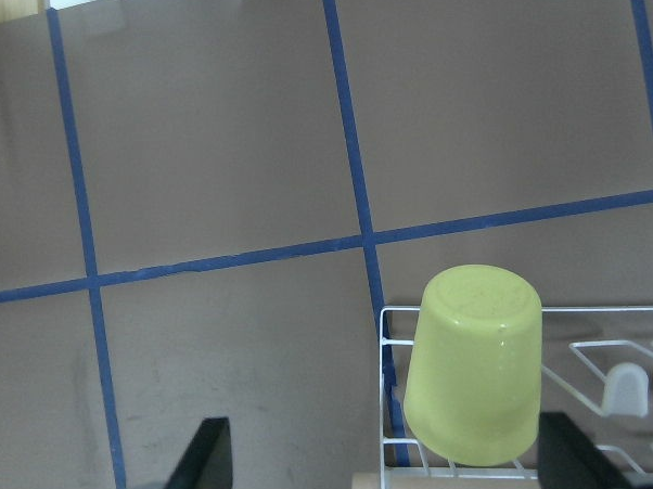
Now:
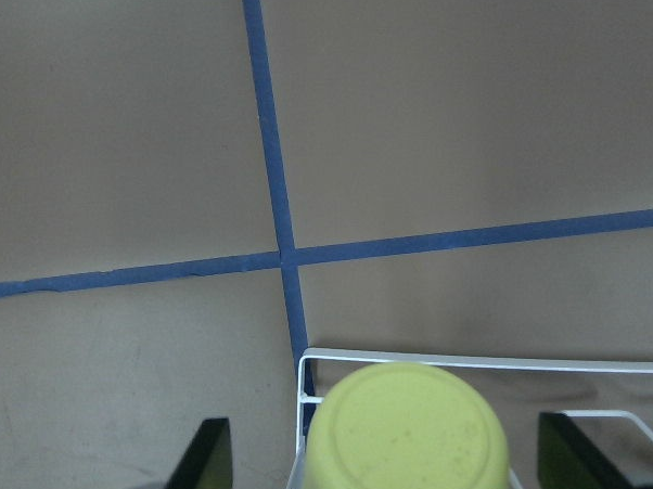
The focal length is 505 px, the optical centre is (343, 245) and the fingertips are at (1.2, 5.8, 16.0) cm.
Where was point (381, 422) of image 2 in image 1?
[466, 288]
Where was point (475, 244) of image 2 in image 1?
[504, 224]
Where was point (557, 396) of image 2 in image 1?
[572, 334]
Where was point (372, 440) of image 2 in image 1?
[462, 296]
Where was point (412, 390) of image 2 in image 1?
[481, 275]
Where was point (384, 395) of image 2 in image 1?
[465, 278]
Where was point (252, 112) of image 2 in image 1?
[340, 136]
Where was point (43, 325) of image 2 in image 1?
[186, 297]
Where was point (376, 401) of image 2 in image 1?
[461, 281]
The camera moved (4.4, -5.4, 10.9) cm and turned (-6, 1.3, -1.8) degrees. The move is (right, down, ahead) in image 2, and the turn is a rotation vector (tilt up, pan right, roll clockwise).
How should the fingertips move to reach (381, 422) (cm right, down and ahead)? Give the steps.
Same point in image 1: (466, 288)
Lens distortion: small
Corrected for the turn = (466, 288) rotated by (6, -1.3, 1.8) degrees = (453, 239)
Shift in y = 239 − 422 = -183 px
Pixels from centre = 239 − 245 = -6 px
Depth = (focal length × move down − pixels from centre × move ahead) ÷ shift = (505 × (-5.4) − (-6) × 10.9) ÷ (-183) = (-2727 − (-65.4)) ÷ (-183) = -2661.6 ÷ (-183) = 14.5 cm
Right of the camera = (x − centre x) × depth ÷ focal length = (381 − 343) × 14.5 ÷ 505 = 1.1 cm
Down from the camera = (y − centre y) × depth ÷ focal length = (422 − 245) × 14.5 ÷ 505 = 5.1 cm
From the fingertips = (right, down, depth) − fingertips = (1.1, 5.1, 14.5) − (1.2, 5.8, 16.0) = (-0.1, -0.7, -1.5) cm
Between the fingers? yes
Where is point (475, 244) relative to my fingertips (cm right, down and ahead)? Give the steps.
Same point in image 1: (504, 224)
Lens distortion: small
Corrected for the turn = (504, 224) rotated by (6, -1.3, 1.8) degrees = (494, 176)
Shift in y = 176 − 244 = -68 px
Pixels from centre = 176 − 245 = -69 px
Depth = (focal length × move down − pixels from centre × move ahead) ÷ shift = (505 × (-5.4) − (-69) × 10.9) ÷ (-68) = (-2727 − (-752.1)) ÷ (-68) = -1974.9 ÷ (-68) = 29.0 cm
Right of the camera = (x − centre x) × depth ÷ focal length = (475 − 343) × 29.0 ÷ 505 = 7.6 cm
Down from the camera = (y − centre y) × depth ÷ focal length = (244 − 245) × 29.0 ÷ 505 = -0.1 cm
From the fingertips = (right, down, depth) − fingertips = (7.6, -0.1, 29.0) − (1.2, 5.8, 16.0) = (6.4, -5.9, 13.0) cm
Between the fingers? no
